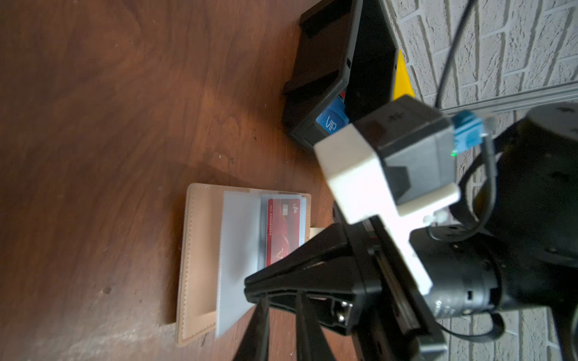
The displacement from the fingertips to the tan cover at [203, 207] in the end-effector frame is 60 mm to the left, 5 mm up and 72 mm forward.
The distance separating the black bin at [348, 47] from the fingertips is 191 mm.
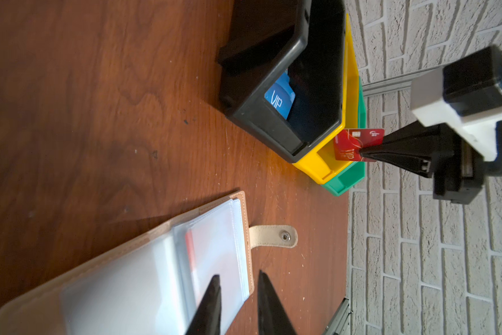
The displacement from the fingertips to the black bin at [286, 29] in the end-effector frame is 32 mm to the right, 110 mm up and 88 mm forward.
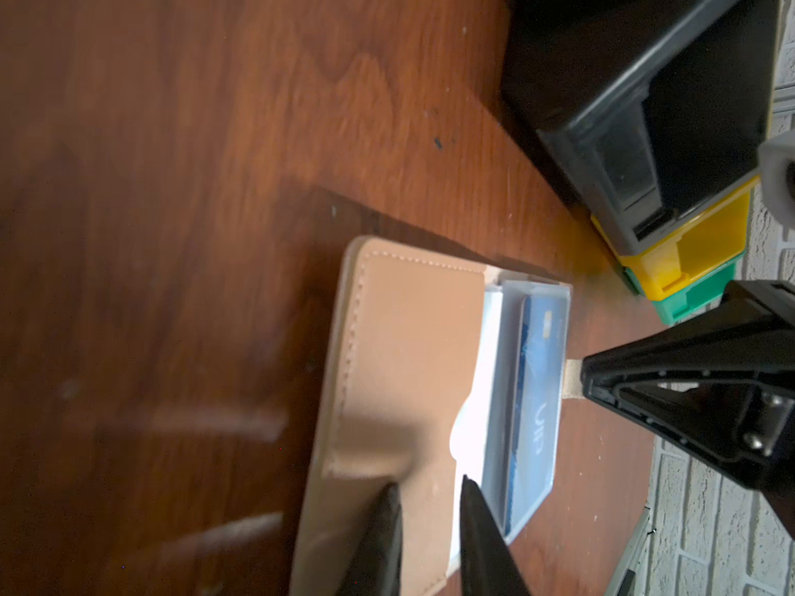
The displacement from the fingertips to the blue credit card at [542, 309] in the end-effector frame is 52 mm to the right, 13 mm up and 77 mm forward.
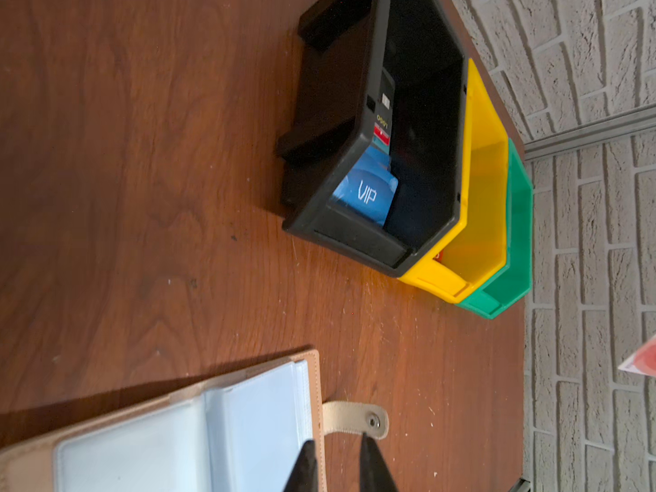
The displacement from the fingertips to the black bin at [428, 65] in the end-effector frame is 80 mm to the right, 123 mm up and 247 mm forward.
